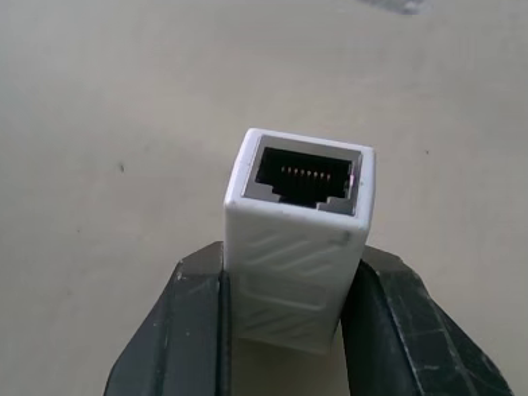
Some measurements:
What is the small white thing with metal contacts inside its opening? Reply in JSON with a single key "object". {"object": "Ethernet coupler"}
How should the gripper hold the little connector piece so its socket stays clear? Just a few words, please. Grip its sides, avoiding the opening.
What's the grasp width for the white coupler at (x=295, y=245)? 2.0 cm
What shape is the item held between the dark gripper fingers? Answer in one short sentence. It is a rectangular block with slightly rounded edges.
